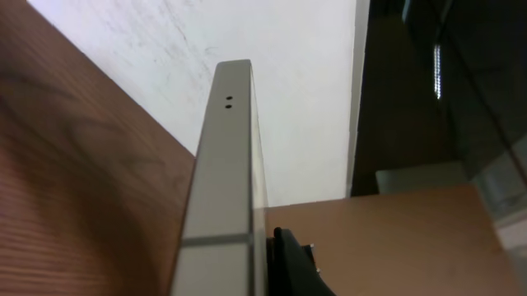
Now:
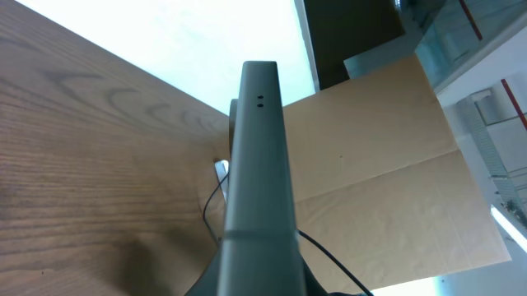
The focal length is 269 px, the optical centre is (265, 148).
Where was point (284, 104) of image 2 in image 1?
[306, 201]
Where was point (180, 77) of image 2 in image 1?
[190, 135]
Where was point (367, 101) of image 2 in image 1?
[407, 226]
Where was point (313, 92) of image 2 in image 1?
[342, 196]
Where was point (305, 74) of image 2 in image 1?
[339, 174]
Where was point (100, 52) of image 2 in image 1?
[93, 71]
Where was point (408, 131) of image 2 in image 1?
[460, 282]
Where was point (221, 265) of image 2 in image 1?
on the gripper
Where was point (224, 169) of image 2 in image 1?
hidden
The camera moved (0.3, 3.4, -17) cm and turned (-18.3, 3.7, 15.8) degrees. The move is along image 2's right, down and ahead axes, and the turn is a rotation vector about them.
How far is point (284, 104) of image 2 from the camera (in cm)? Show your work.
In image 1: (306, 201)
Lens distortion: small
Without the rotation = (306, 201) rotated by (18.3, -3.7, -15.8) degrees = (289, 105)
Parallax in x = 289 - 284 = 5 px, too small to triangulate
Depth by eye: about 114.6 cm
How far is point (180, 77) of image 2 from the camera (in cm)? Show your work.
In image 1: (190, 135)
Lens distortion: small
Without the rotation = (190, 135) rotated by (18.3, -3.7, -15.8) degrees = (153, 70)
Parallax in x = 153 - 180 = -27 px
Pixels from centre = 153 - 265 = -112 px
Depth = (focal length * move right - pixels from centre * move ahead) / parallax = (269 * 0.3 - (-112) * (-17)) / (-27) = (80.7 - 1904) / (-27) = -1823.3 / (-27) = 67.5 cm
